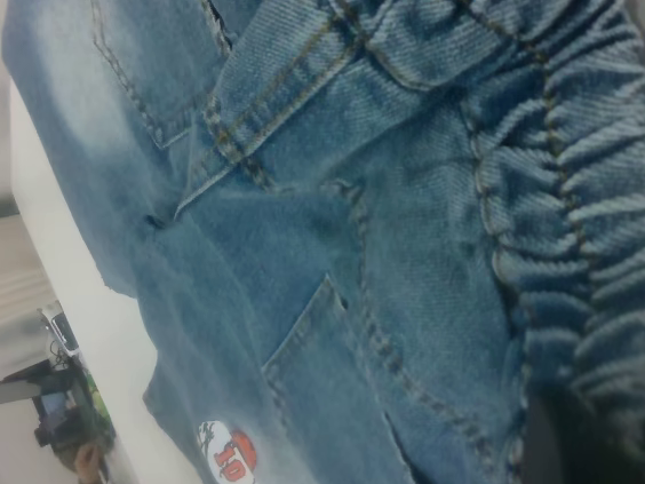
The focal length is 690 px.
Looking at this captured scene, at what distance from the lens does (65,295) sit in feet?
2.925

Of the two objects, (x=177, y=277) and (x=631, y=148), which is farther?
(x=177, y=277)

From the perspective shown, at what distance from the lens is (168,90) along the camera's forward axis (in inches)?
11.18

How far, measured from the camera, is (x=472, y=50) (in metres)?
0.137

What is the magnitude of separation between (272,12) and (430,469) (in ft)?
0.470

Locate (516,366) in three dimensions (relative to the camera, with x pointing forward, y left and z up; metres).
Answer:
(0.161, -0.045, -0.029)

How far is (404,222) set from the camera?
183 mm

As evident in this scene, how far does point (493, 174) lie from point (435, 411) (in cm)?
8.4

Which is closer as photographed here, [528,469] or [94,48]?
[528,469]

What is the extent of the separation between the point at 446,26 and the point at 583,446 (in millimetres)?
80

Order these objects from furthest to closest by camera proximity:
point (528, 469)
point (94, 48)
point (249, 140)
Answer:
point (94, 48), point (249, 140), point (528, 469)

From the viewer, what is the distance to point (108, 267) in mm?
468

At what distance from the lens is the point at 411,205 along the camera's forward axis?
0.179 metres

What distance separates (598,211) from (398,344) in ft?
0.279

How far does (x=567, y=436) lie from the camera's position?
0.104 meters

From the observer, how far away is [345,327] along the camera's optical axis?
0.231 m

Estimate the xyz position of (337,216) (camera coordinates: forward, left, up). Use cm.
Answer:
(20.9, -0.5, 0.8)

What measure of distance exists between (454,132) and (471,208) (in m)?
0.018

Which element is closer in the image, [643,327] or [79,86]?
[643,327]

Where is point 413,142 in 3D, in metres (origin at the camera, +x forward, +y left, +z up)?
(0.167, -0.022, 0.024)

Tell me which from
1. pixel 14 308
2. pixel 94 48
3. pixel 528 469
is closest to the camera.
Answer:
pixel 528 469

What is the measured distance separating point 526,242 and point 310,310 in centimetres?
11.6

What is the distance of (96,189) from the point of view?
41.5cm
